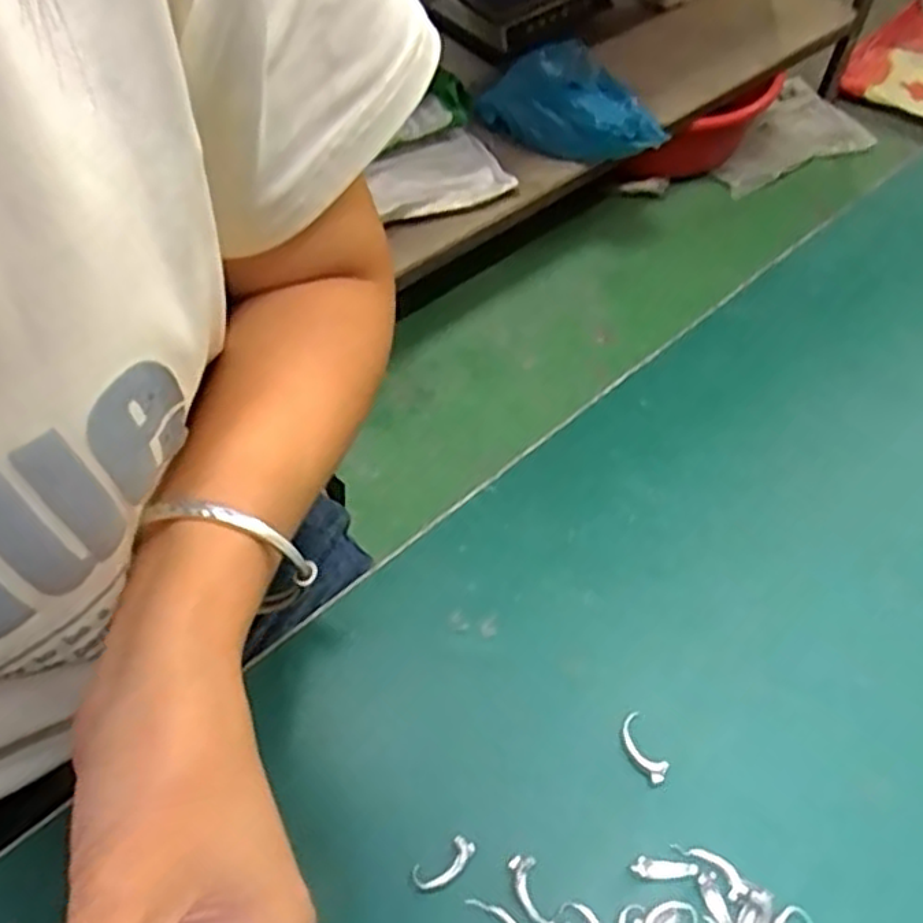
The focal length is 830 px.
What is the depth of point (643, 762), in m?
0.291
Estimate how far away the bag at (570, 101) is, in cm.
132.4
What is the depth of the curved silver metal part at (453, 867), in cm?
26.8
